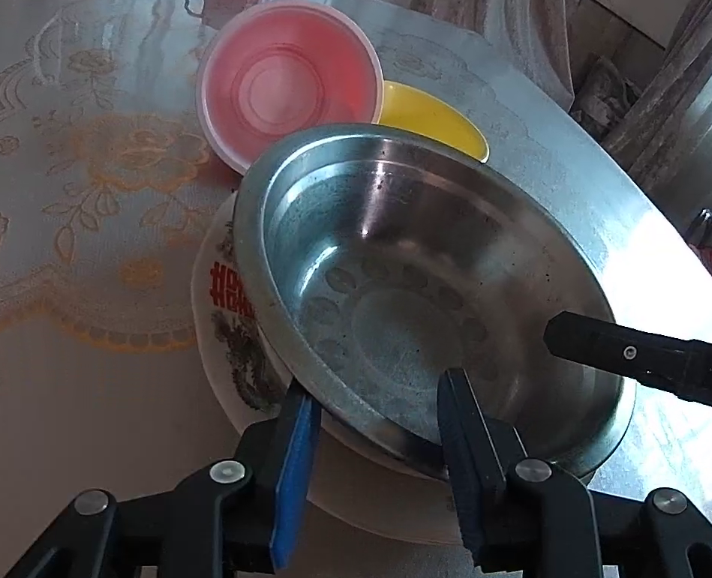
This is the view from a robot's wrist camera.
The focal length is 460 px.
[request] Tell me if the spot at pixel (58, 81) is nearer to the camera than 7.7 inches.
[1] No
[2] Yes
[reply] 1
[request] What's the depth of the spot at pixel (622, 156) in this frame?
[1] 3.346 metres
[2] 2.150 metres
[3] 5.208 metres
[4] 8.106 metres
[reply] 2
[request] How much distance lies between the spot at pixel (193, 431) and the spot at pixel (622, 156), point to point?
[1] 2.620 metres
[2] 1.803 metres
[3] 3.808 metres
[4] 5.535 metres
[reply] 1
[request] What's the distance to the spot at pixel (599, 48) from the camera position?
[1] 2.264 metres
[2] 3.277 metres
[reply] 1
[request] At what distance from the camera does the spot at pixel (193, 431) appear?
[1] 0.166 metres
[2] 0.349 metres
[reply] 1
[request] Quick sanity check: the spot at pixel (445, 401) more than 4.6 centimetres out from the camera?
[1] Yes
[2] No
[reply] 1
